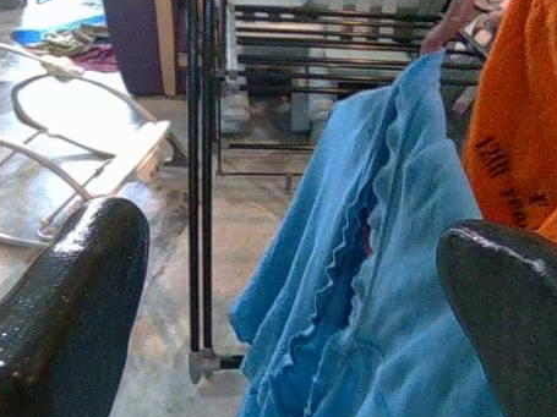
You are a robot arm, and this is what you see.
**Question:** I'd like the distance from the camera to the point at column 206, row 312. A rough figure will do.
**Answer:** 86cm

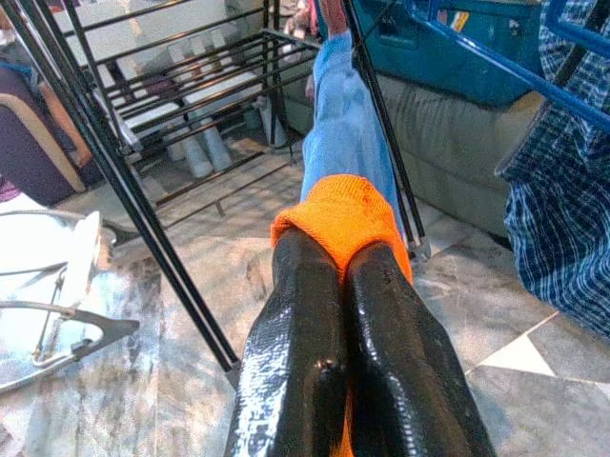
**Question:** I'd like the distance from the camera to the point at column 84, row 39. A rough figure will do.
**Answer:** 43cm

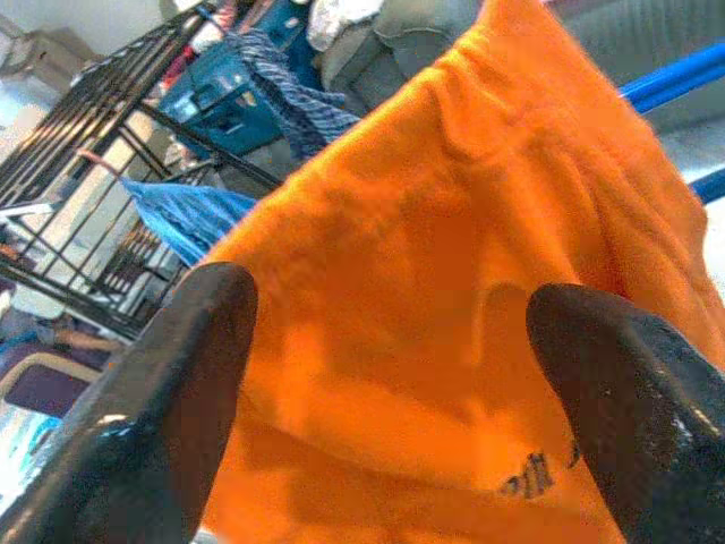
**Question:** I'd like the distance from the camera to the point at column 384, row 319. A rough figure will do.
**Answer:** 12cm

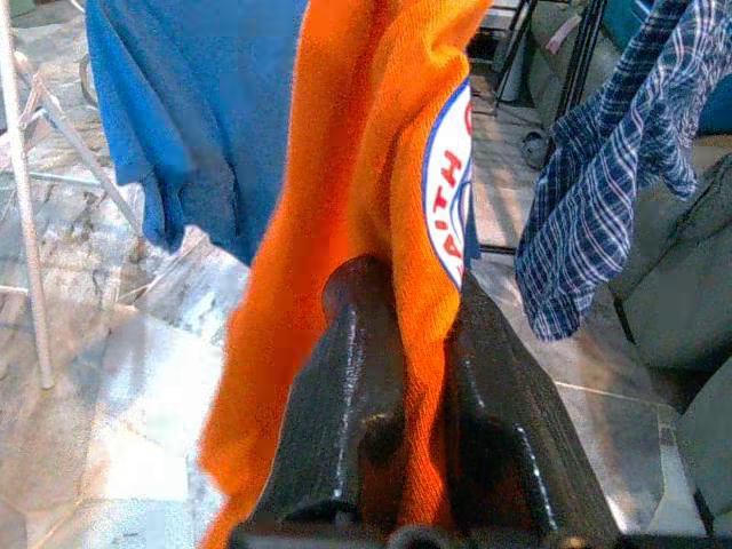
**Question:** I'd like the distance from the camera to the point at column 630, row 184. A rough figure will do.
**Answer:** 44cm

